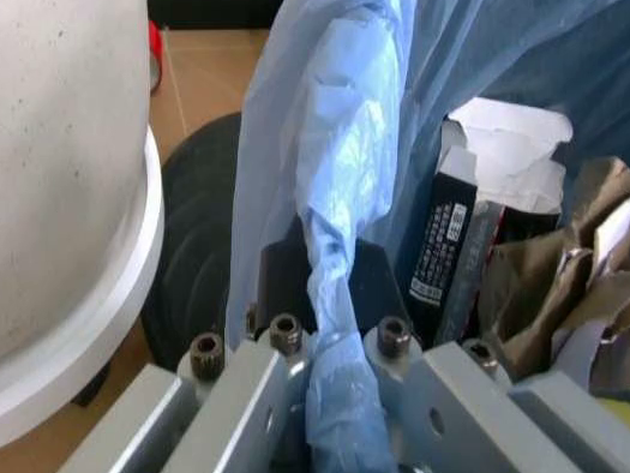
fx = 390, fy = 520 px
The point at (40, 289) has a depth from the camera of 244 mm.
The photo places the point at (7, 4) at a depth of 151 mm.
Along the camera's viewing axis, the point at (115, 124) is 255 mm out.
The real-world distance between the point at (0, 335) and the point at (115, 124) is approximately 130 mm.
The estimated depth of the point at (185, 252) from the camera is 453 mm.
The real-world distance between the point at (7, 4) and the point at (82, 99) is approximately 63 mm.
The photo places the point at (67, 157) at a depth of 218 mm.
